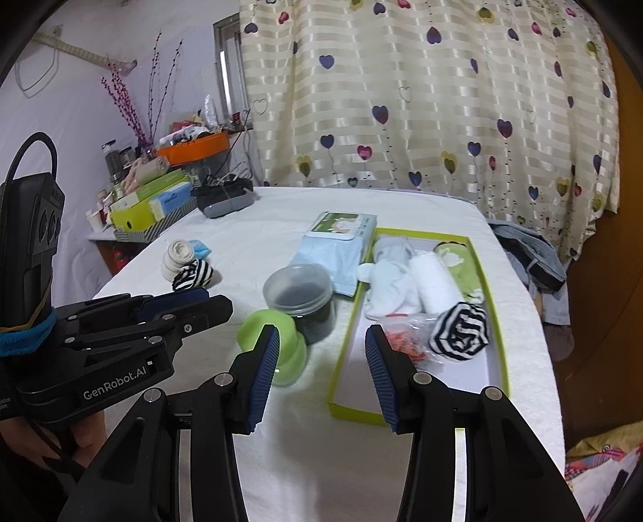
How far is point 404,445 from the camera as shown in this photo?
0.155 metres

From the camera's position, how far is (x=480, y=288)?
0.243 meters

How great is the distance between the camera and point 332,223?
1.070 ft

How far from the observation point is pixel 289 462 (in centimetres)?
15.4

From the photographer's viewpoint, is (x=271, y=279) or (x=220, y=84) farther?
(x=220, y=84)

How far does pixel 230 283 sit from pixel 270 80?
62.5 centimetres

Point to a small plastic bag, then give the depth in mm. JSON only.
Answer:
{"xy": [406, 339], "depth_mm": 204}

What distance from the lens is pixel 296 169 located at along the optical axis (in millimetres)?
765

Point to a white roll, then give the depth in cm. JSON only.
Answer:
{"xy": [436, 283], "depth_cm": 23.7}

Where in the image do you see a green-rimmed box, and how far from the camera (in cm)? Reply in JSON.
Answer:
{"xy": [474, 374], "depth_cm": 19.0}

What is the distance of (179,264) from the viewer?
330 mm

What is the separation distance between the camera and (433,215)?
466mm

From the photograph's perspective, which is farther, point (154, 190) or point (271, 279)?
point (154, 190)

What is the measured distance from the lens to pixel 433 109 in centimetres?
57.3

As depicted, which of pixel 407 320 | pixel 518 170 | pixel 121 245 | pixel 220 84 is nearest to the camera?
pixel 407 320

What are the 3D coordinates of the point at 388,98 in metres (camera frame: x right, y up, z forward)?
(0.204, 0.507, 0.584)

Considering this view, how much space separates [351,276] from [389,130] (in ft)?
2.023

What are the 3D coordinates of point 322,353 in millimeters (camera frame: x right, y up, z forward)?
(3, -86, 243)

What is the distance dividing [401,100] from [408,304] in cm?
61.2

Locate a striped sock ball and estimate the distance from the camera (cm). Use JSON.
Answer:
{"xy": [460, 331], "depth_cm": 18.6}

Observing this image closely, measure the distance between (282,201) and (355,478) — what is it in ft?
1.904
